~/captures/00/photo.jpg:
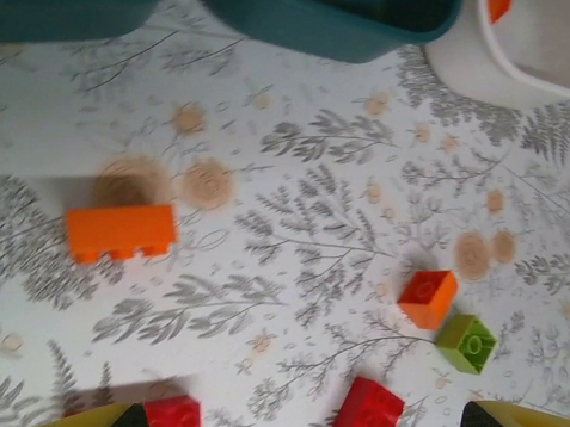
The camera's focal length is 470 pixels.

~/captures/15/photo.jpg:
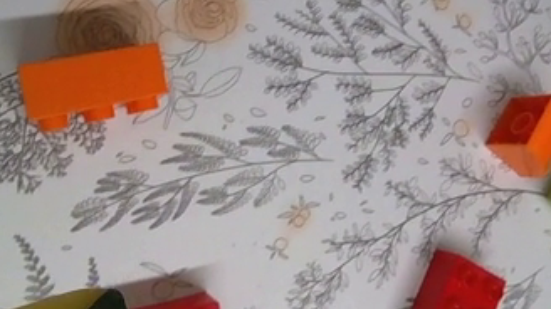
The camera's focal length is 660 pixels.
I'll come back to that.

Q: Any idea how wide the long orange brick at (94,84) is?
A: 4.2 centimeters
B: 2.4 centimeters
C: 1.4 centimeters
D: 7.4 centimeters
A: B: 2.4 centimeters
